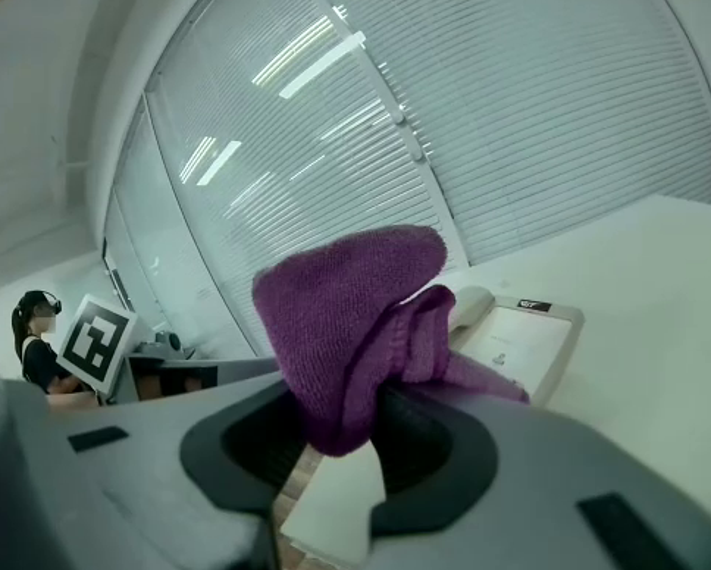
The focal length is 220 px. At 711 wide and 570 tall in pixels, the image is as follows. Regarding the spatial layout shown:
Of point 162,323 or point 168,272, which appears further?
point 162,323

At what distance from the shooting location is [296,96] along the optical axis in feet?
1.768

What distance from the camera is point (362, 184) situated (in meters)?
0.606

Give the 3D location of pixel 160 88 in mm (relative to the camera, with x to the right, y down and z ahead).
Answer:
(-1082, -1068, 673)

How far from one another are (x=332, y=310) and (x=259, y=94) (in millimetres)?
896

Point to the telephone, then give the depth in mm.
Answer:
(519,337), 209 mm

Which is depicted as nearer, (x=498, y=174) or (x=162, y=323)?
(x=498, y=174)

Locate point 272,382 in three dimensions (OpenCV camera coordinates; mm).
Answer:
(-30, 37, 77)

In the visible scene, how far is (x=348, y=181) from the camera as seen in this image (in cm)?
61.5

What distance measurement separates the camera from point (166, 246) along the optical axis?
1117mm

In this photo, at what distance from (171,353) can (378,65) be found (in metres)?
0.756

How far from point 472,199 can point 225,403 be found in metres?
0.635

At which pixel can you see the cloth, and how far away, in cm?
(351, 312), 7.6 cm

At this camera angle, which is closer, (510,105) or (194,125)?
(510,105)

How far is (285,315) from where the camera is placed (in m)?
0.075

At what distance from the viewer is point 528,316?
218 millimetres

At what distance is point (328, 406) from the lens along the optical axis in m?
0.077

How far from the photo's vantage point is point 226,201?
2.636 ft

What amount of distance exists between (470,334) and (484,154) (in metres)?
0.476
